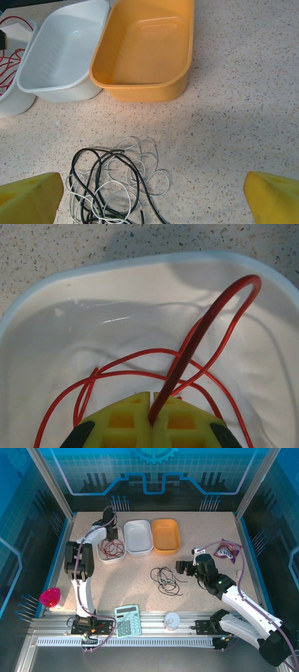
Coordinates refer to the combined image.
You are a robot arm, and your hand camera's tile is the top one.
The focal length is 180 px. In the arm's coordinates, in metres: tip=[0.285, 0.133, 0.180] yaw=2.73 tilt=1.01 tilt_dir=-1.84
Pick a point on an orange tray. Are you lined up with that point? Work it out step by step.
Orange tray: at (140, 91)
Spot straight below the gripper: (183, 205)
Offset right in the picture ≈ -0.041 m
Offset up in the picture ≈ 0.146 m
Picture right, in the arm's axes = (cos(yaw), sin(yaw)) = (cos(2.73), sin(2.73)) = (-0.916, 0.400)
Picture up, in the arm's axes = (-sin(yaw), cos(yaw)) = (-0.400, -0.916)
Move = offset right · picture right + offset up · picture up = -0.041 · (-0.916, 0.400) + 0.146 · (-0.400, -0.916) = (-0.021, -0.150) m
New position = tip + move = (0.285, 0.133) + (-0.021, -0.150) = (0.264, -0.017) m
Length of the move = √((-0.021)² + (-0.150)²) = 0.151 m
Lined up (within 0.02 m)? 0.151 ≥ 0.02, so no
